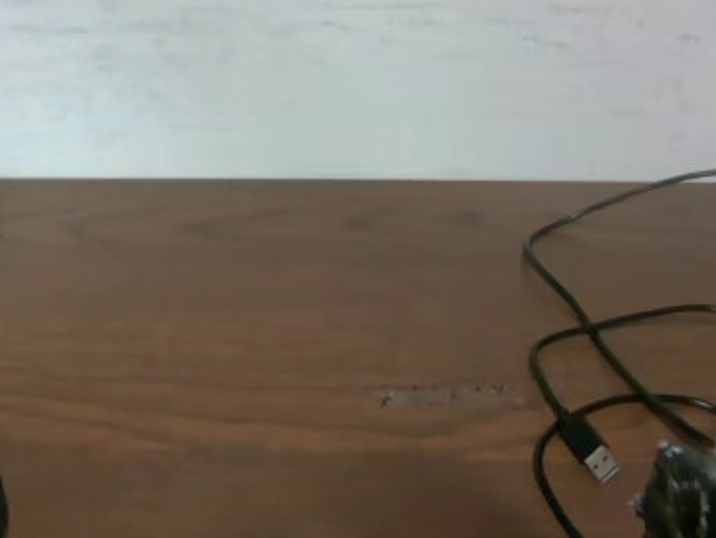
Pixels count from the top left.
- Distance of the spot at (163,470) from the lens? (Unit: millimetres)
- 306 mm
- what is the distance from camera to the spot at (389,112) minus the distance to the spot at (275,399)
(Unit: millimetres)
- 238 mm
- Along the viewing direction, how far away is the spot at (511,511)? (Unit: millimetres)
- 293 mm
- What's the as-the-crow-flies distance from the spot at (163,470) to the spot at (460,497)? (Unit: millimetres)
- 144 mm
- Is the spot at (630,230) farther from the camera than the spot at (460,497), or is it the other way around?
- the spot at (630,230)
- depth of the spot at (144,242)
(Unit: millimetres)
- 506 mm
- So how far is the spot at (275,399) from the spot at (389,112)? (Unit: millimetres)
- 329 mm
